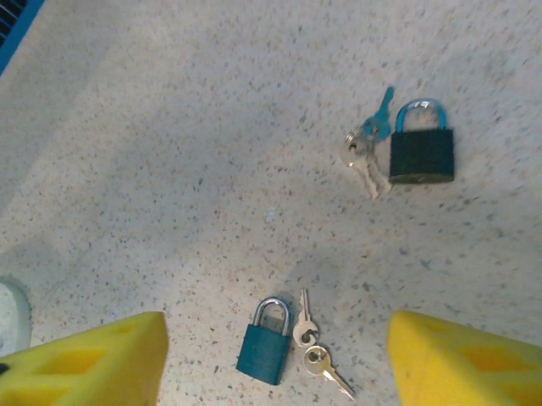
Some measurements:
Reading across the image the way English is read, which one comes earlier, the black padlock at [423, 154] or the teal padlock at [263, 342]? the teal padlock
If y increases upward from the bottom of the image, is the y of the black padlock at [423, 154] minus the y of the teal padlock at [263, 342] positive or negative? positive
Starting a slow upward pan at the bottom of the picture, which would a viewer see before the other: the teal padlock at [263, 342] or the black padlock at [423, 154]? the teal padlock
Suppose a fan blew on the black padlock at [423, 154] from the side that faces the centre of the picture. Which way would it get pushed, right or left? right
